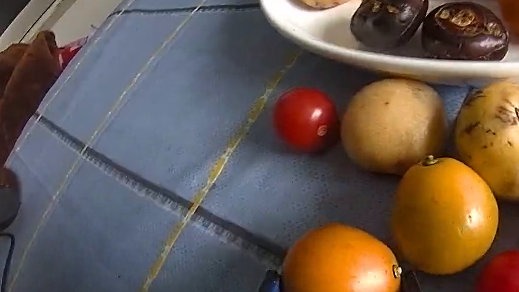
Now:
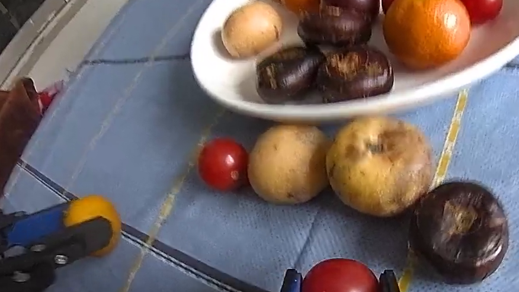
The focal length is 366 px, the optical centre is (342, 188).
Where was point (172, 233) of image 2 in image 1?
[225, 200]
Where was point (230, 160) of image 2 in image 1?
[318, 114]
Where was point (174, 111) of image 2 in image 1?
[227, 62]
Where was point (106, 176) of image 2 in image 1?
[139, 130]
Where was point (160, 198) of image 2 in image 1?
[209, 159]
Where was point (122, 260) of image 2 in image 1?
[155, 231]
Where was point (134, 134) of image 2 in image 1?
[176, 85]
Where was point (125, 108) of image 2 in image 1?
[164, 57]
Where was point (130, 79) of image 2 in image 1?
[170, 28]
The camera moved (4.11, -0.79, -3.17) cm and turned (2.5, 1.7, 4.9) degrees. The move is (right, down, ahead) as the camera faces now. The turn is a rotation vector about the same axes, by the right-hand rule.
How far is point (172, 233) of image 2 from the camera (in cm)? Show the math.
Same point in image 1: (225, 200)
Lens distortion: too large to triangulate
Depth by eye: about 20.5 cm
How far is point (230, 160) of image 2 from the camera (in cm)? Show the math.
Same point in image 1: (318, 114)
Lens distortion: small
With the camera's turn undone = (318, 114) rotated by (-2.5, -1.7, -4.9) degrees = (302, 133)
Disparity in x = 302 - 230 = 72 px
Pixels from centre = 302 - 342 = -40 px
Depth = (focal length * move right - pixels from centre * move ahead) / disparity = (366 * 4.11 - (-40) * (-3.17)) / 72 = (1504.26 - 126.8) / 72 = 1377.46 / 72 = 19.1 cm
